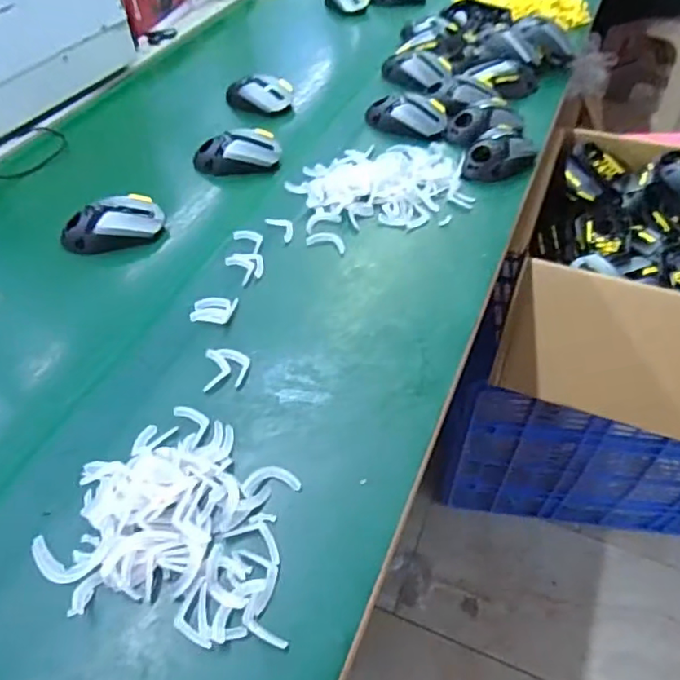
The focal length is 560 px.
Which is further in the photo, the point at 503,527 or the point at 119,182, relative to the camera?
the point at 503,527

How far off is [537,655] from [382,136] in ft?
2.928

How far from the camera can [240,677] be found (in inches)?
14.53

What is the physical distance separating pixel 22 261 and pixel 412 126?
1.852 feet

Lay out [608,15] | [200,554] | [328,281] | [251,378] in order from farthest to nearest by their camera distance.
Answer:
[608,15] → [328,281] → [251,378] → [200,554]

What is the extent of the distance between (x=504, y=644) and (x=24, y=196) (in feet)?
3.422

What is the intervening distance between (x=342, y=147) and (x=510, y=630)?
2.835 feet

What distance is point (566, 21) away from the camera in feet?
3.493

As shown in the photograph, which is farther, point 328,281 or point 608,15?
point 608,15

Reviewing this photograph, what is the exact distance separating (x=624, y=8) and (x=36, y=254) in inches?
76.97

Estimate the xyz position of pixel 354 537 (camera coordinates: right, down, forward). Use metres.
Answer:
(0.011, 0.150, 0.427)

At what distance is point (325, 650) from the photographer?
1.238 ft

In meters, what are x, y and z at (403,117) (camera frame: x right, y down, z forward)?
(0.089, -0.313, 0.792)

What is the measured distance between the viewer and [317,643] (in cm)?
38.0

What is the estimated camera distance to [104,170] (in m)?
0.897

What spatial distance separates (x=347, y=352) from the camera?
21.61 inches

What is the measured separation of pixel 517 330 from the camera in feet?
2.452

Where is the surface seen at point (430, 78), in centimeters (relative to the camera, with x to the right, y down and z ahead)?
(14.2, -41.1, 88.8)

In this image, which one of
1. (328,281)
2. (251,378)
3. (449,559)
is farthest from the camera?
(449,559)

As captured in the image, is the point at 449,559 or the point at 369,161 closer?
the point at 369,161

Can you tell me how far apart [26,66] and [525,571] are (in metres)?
1.185

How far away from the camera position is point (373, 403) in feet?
1.650

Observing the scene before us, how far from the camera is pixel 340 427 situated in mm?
490
